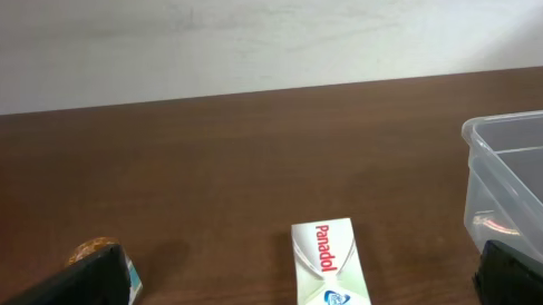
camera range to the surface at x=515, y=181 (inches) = 8.4
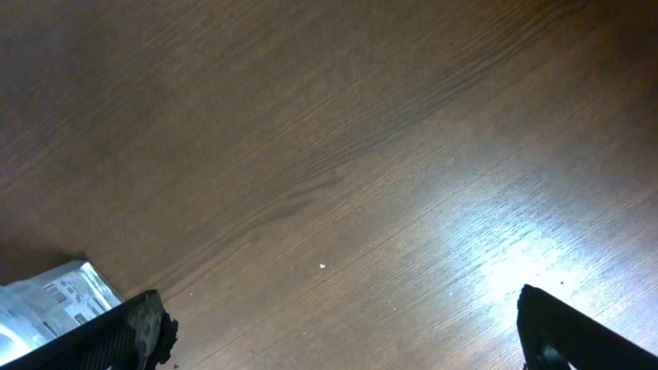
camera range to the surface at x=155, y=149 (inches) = 12.4
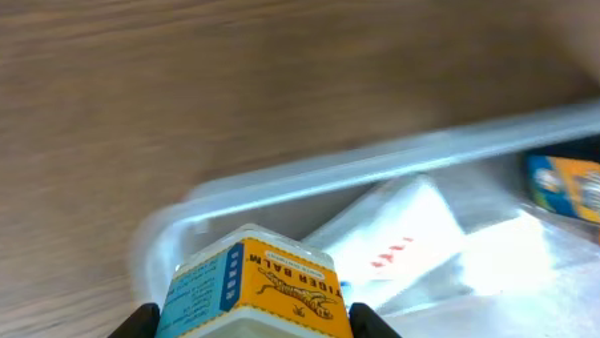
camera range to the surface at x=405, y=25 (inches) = 10.4
